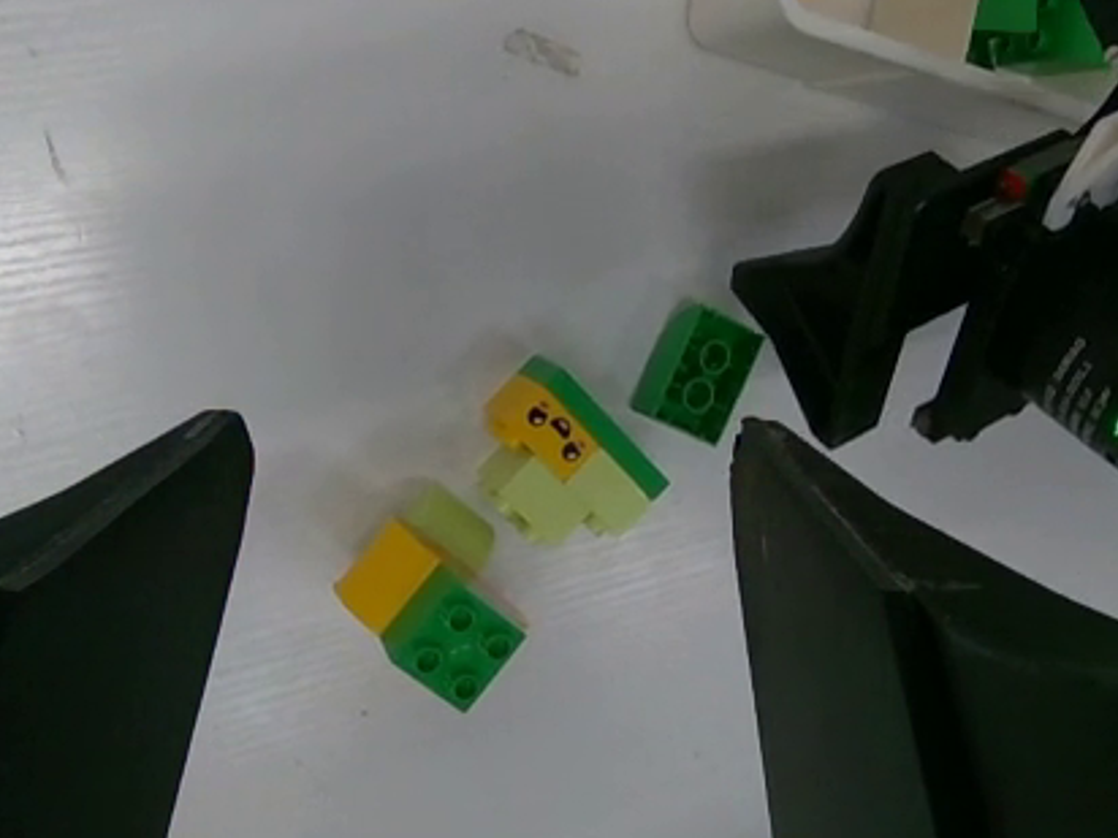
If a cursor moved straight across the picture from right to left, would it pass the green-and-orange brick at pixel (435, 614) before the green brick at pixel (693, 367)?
No
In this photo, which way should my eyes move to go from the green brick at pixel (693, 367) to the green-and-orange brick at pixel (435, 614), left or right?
Left
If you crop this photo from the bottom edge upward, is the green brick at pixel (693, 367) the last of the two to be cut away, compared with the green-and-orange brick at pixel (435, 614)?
Yes
